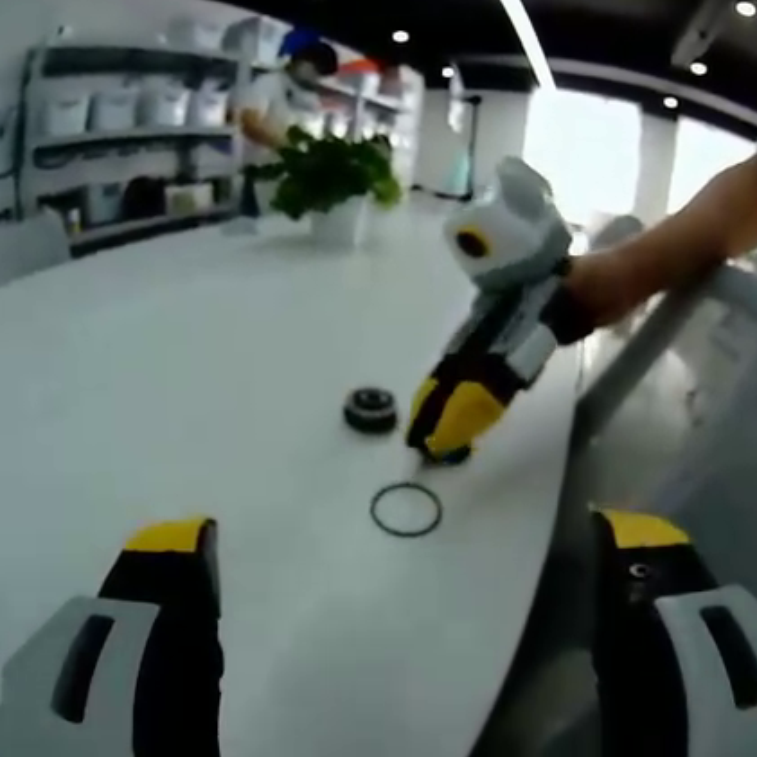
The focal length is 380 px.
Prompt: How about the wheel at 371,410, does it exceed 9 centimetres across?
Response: no

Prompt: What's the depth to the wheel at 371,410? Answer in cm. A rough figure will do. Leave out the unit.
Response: 29

